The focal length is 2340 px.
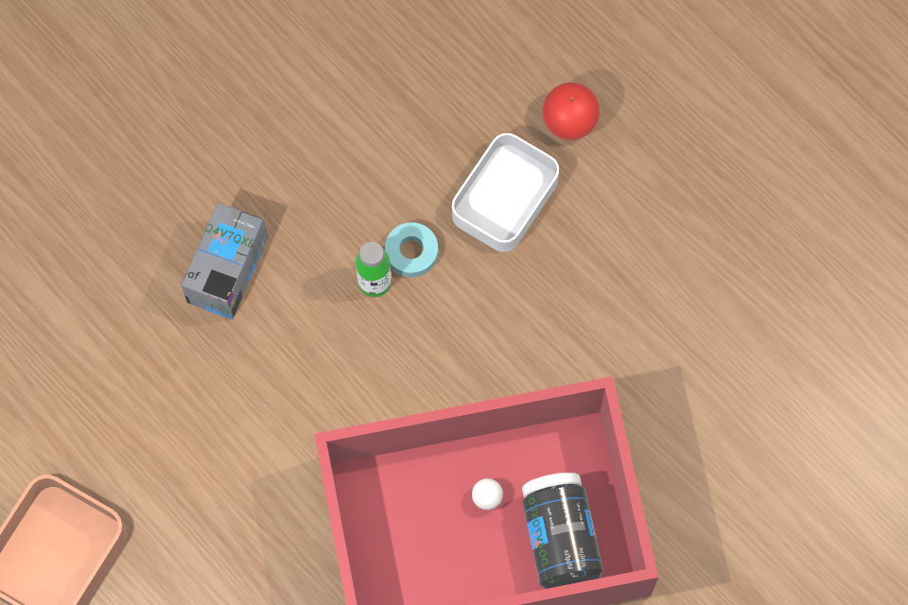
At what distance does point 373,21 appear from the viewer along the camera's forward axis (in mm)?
3216

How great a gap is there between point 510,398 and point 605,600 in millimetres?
282

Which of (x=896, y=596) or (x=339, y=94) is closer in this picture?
(x=896, y=596)

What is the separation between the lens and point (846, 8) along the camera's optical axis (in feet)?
10.560

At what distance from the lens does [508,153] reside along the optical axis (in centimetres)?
315.2

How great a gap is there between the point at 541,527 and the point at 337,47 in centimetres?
73.9

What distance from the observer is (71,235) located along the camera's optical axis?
10.242 feet

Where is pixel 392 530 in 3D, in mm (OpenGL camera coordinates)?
(-78, -292, -2995)

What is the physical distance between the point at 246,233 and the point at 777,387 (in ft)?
2.364

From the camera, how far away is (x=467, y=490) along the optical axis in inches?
118.54

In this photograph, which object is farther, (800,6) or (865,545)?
(800,6)

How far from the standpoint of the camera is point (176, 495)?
3013mm

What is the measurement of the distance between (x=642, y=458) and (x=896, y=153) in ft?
1.803

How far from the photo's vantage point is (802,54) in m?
3.198

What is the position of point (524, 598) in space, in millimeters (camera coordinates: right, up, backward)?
(86, -361, -2850)

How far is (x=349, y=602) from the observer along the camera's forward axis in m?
2.849
